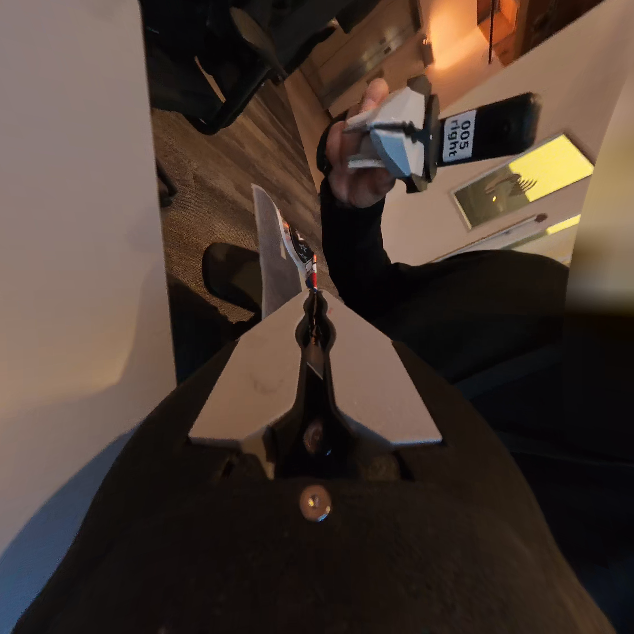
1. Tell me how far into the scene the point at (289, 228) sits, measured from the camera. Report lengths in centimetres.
16.6 cm
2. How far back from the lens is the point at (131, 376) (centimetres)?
14.8 cm
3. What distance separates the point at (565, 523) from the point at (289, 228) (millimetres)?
336 mm
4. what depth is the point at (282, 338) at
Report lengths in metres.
0.096 m
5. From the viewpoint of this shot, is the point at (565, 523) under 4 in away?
nope
